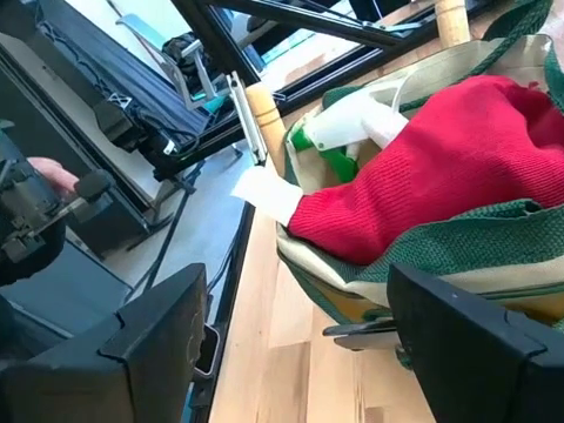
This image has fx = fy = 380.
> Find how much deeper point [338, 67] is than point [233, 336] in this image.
Roughly 277 mm.
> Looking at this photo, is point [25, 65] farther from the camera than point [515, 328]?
yes
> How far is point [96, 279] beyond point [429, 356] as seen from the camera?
My estimate is 2140 mm.
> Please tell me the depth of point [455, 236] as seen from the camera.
Point [455, 236] sits about 144 mm away.
